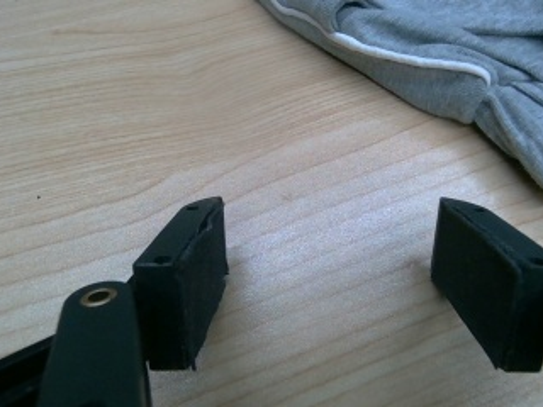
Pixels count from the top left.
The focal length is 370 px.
Pick the farther one: pixel <240, 358> or pixel <55, 204>.
Pixel <55, 204>.
What distance separates pixel <509, 168> from the camera?
12.0 centimeters.
Measure the straight-line distance from pixel <185, 158> to pixel <240, 358>.
6.9 centimeters.
Tell me how far into the scene pixel <243, 256> sits, measured from the camera.
11.1 centimeters.
Please estimate how far pixel <324, 284> lies from pixel <243, 256>.
2.5 centimeters.
Does the gap between the lens and pixel <185, 158> exceed 6 centimeters? True or false?
True.
